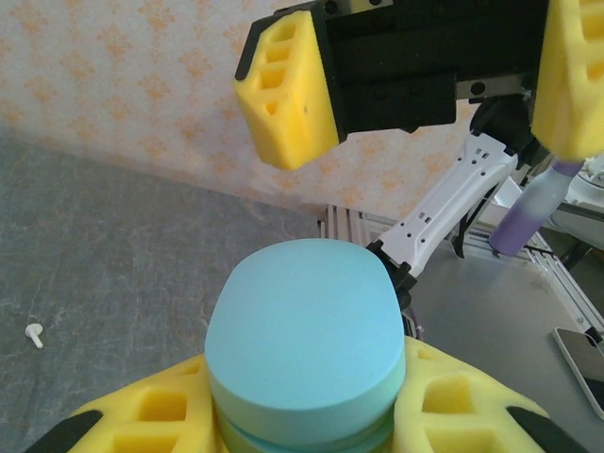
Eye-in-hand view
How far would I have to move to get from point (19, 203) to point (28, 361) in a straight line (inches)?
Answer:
11.7
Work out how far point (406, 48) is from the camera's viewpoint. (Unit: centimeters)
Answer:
15.9
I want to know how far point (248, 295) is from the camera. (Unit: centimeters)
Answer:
8.1
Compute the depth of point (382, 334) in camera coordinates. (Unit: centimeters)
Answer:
6.9
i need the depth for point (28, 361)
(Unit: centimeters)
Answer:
41.1
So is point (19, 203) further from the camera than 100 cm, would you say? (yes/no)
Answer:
no
